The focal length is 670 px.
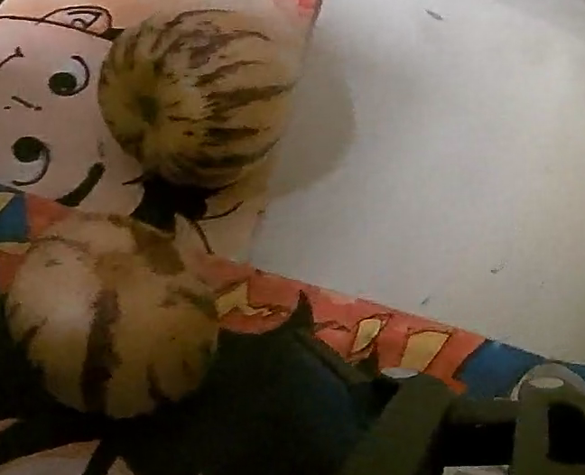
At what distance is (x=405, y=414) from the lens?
0.089 m

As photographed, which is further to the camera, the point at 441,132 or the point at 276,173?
the point at 441,132

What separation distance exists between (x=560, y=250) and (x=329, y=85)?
10.0cm

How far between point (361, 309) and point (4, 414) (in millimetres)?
103

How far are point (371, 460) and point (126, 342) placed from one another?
7.5cm

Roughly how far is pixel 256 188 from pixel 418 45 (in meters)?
0.092

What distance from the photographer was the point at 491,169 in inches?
9.11

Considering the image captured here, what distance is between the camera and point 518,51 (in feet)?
0.844

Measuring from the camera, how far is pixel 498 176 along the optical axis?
0.757ft

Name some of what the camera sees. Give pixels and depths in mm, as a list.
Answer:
- striped melon-like fruit (114, 316): 137 mm

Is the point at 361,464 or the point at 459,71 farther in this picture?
the point at 459,71

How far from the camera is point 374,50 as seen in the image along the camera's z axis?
24.3 cm

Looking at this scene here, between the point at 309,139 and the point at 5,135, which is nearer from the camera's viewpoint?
the point at 5,135

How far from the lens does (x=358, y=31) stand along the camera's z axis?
246 mm

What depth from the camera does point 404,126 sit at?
23.2 centimetres

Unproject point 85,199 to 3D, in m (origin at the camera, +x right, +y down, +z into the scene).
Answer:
(-0.061, -0.011, 0.194)

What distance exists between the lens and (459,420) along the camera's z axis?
0.296 ft

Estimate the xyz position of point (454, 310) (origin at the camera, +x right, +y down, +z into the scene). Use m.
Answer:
(0.051, 0.023, 0.205)
